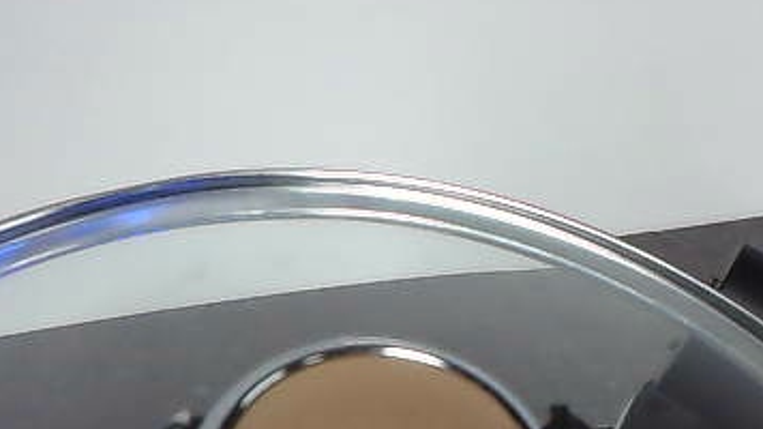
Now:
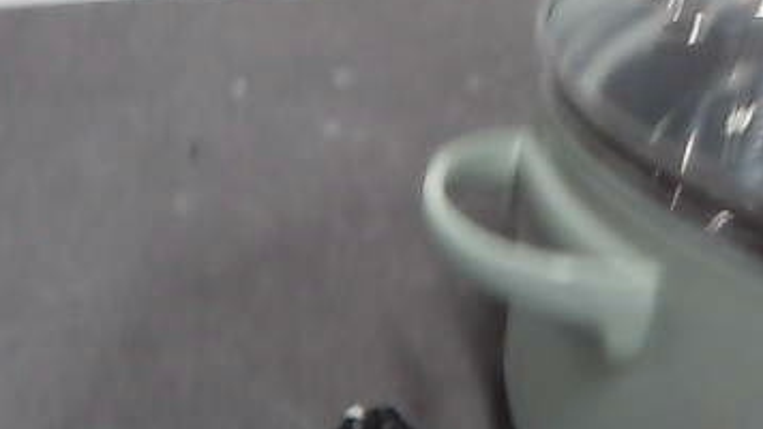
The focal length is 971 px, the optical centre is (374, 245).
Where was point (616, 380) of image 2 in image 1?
out of view
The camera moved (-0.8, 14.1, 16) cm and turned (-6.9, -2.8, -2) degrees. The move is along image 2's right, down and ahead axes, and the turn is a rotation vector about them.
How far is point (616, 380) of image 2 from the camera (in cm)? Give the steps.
Same point in image 1: out of view, so can't triangulate
Depth ≈ 23.3 cm
